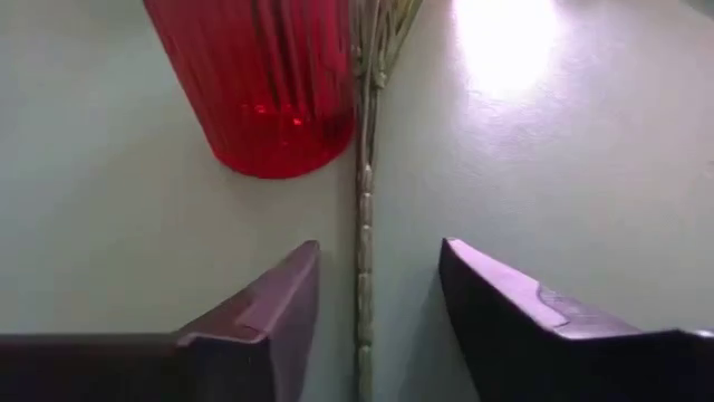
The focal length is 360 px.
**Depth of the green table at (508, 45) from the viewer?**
15.4 centimeters

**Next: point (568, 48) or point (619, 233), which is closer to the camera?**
Point (619, 233)

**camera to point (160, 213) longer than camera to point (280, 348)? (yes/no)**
Yes

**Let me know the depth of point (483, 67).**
14.4 centimeters

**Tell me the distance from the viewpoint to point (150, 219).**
11.2 centimeters

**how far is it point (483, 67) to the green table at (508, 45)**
2.2 centimeters

